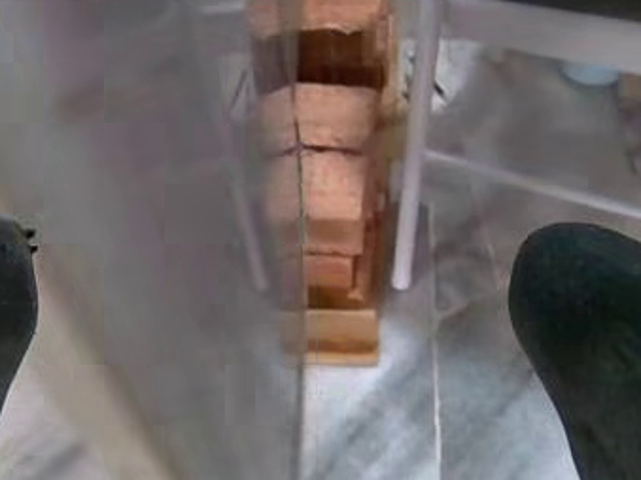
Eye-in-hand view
Comparing the spot at (638, 356) and the spot at (312, 195), the smaller distance from the camera belongs to the spot at (638, 356).
The depth of the spot at (502, 465) is 800 millimeters.
The estimated depth of the spot at (297, 392) from the camera is 856 millimeters.
The distance between the lens and the spot at (528, 84) is 1091 millimeters.
The real-world distance between the spot at (502, 465) and the spot at (312, 195) is approximately 327 millimeters.
The distance separating the spot at (528, 84) and the spot at (638, 356) is roughly 1066 millimeters.
The range from the camera to the spot at (89, 460) is 828 millimeters.
